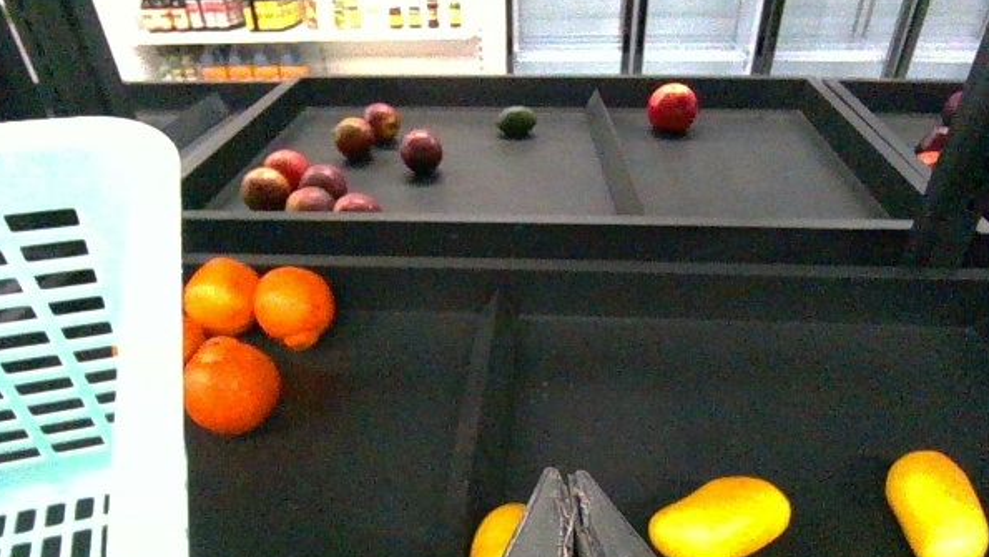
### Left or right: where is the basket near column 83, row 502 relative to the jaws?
left

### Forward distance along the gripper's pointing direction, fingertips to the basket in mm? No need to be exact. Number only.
200

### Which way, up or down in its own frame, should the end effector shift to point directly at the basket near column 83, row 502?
down

